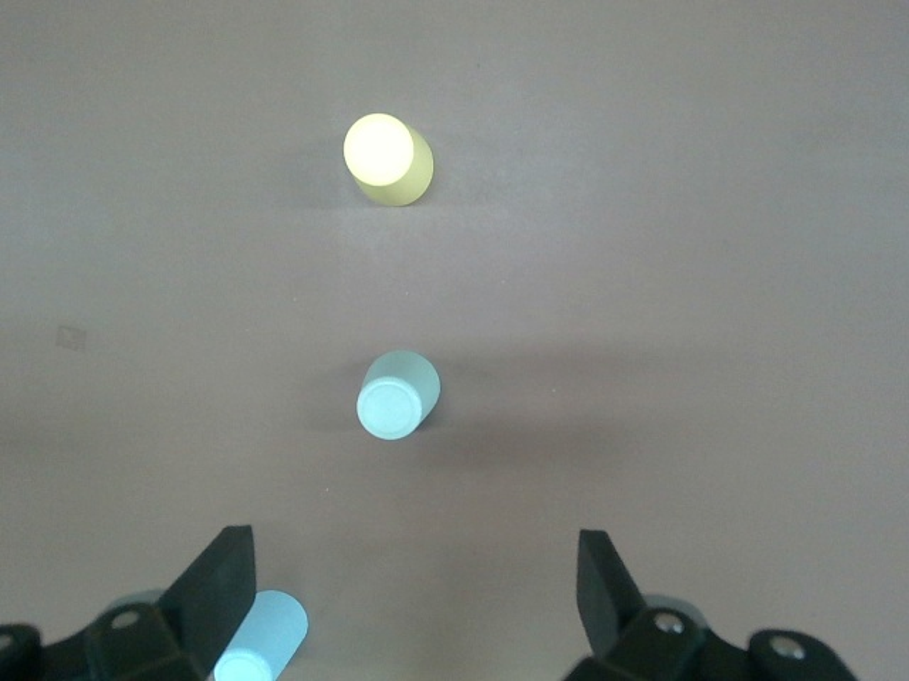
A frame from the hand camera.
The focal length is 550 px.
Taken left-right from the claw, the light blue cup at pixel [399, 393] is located 3.6 cm to the left.
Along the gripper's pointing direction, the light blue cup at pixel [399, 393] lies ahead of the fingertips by 30.6 cm.
